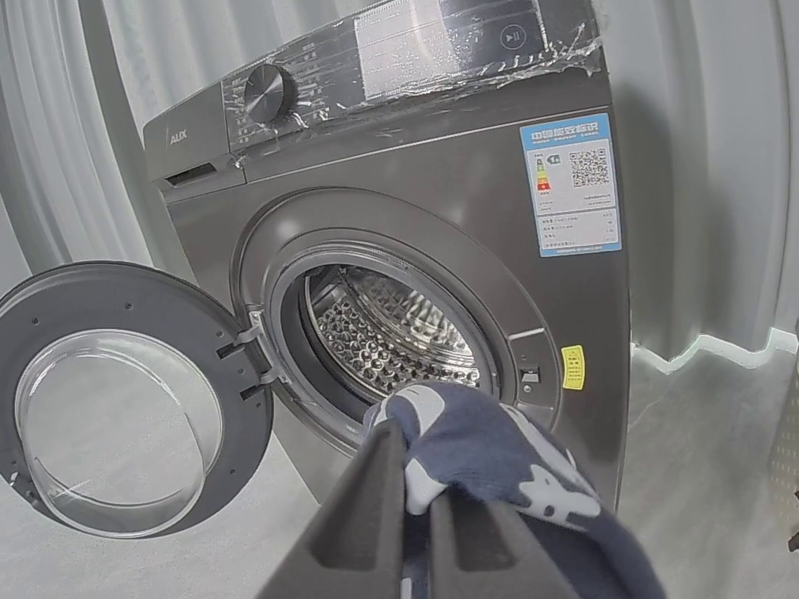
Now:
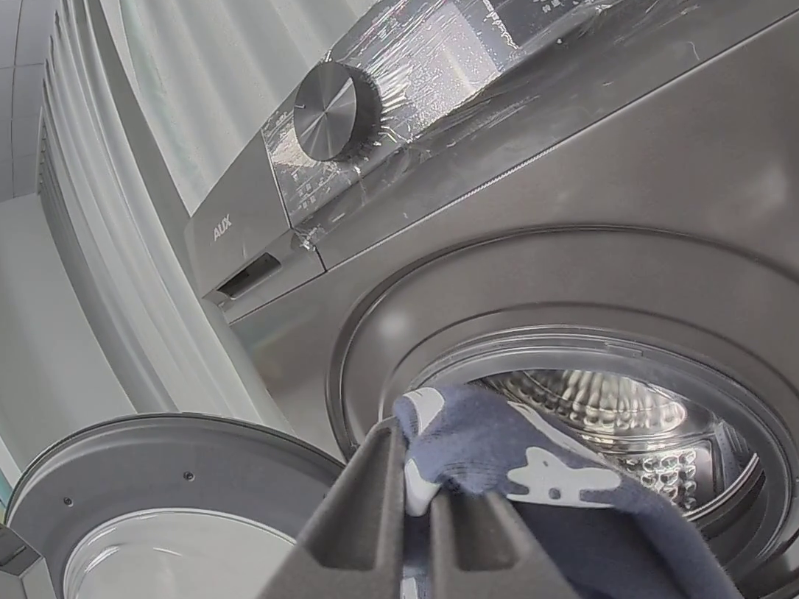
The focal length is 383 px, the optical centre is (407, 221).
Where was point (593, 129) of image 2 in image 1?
[399, 149]
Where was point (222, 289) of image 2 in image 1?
[168, 179]
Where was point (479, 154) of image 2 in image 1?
[343, 143]
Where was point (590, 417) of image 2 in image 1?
[421, 327]
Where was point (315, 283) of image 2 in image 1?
[237, 189]
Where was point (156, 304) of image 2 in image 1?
[77, 172]
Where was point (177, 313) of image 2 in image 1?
[97, 184]
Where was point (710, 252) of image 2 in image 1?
[447, 226]
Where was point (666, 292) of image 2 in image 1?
[425, 240]
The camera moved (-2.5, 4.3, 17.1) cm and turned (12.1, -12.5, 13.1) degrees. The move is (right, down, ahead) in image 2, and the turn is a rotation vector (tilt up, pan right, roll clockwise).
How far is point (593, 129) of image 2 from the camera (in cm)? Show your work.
Match in image 1: (399, 149)
Lens distortion: too large to triangulate
Depth by eye ≈ 15.9 cm
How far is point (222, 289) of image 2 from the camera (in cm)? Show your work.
Match in image 1: (168, 179)
Lens distortion: too large to triangulate
Depth by eye ≈ 37.9 cm
